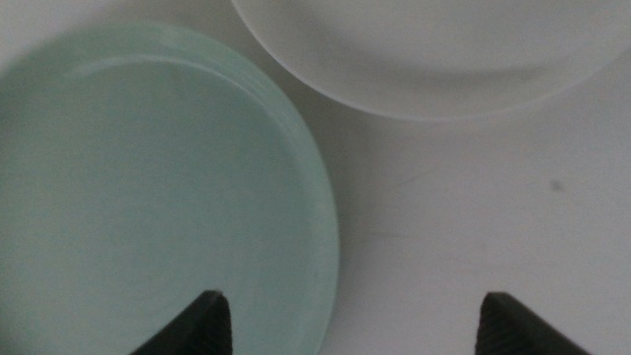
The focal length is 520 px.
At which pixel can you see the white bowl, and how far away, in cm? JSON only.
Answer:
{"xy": [441, 38], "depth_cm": 21.0}

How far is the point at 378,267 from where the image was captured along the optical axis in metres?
0.212

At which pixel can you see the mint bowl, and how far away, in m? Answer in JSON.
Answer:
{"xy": [128, 212], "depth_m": 0.237}

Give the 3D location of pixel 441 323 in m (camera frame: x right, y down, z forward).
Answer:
(0.050, 0.057, 0.206)

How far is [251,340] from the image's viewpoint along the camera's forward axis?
0.223 metres

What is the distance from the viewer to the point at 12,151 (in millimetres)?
247

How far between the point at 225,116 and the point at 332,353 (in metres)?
0.109

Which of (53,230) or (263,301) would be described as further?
(53,230)

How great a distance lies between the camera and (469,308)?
20.4cm

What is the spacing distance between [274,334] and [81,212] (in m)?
0.104

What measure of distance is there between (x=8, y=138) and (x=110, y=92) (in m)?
0.056

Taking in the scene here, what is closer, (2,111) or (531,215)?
(531,215)

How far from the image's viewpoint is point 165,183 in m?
0.233

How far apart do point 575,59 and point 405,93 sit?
2.52 inches

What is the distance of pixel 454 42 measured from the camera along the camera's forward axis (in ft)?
0.684

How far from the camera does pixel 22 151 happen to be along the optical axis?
24.6cm

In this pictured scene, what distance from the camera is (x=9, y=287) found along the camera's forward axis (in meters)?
0.248

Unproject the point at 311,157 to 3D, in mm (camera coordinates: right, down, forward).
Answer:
(-2, -8, 218)

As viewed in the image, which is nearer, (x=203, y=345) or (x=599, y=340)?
(x=203, y=345)
